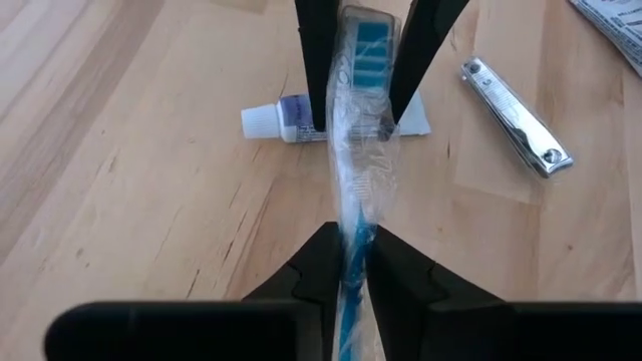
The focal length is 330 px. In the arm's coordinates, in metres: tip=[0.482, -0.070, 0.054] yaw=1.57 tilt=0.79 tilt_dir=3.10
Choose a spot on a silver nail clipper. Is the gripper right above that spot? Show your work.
Silver nail clipper: pixel (543, 151)
Spot straight below the gripper: (353, 239)
Offset right in the image: about 0.104 m
Offset up in the image: about 0.055 m
Image right, in the arm's axes = (cos(yaw), sin(yaw)) = (cos(1.57), sin(1.57)) = (0.001, 1.000)
Image up, in the arm's axes = (-sin(yaw), cos(yaw)) = (-1.000, 0.001)
Move = offset right * image right + offset up * image up = 0.104 * (0.001, 1.000) + 0.055 * (-1.000, 0.001) = (-0.055, 0.104) m
New position = tip + move = (0.482, -0.070) + (-0.055, 0.104) = (0.427, 0.034) m
Distance to move = sqrt((-0.055)^2 + 0.104^2) = 0.118 m
Lined up (within 0.02 m)? 0.118 >= 0.02, so no
